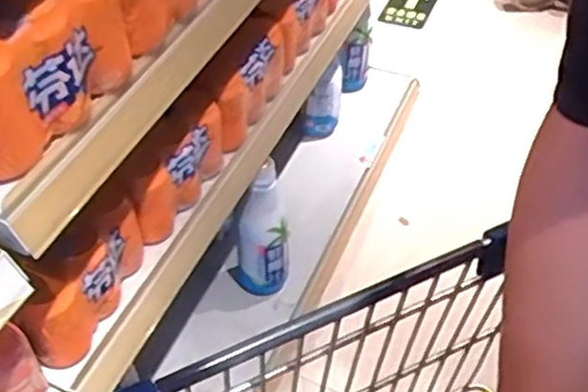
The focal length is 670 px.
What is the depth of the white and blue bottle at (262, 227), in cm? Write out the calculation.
Edge pixels: (273, 160), (246, 291)
Real size ≈ 22.9 cm
Size in pixels = √((273 − 246)² + (291 − 160)²) = 134 px
Depth = focal length × real size / size in pixels = 670 × 22.9 / 134 = 114.5 cm
